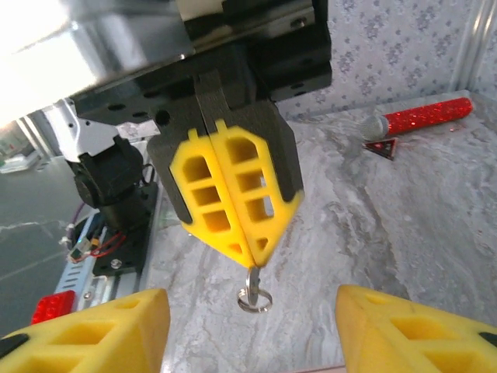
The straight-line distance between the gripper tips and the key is 30mm.
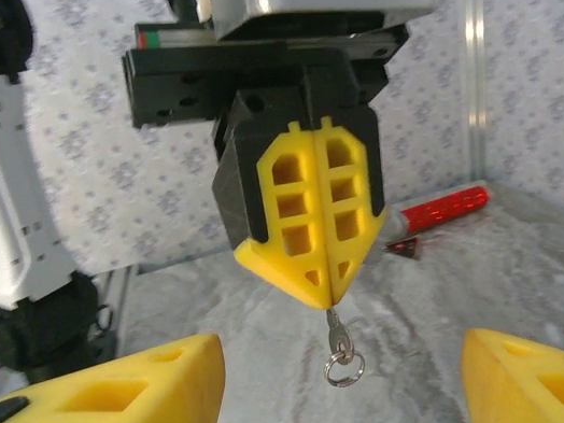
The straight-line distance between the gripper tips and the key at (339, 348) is 58mm.
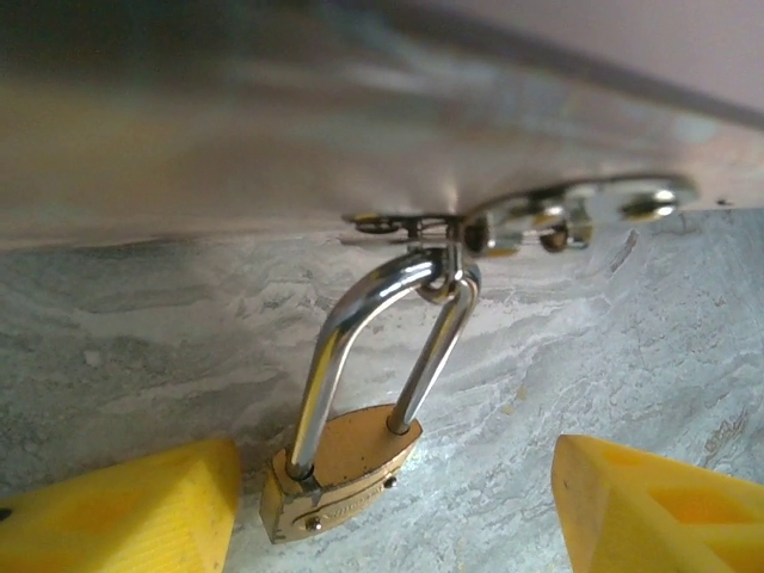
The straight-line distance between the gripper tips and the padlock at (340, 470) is 11mm.
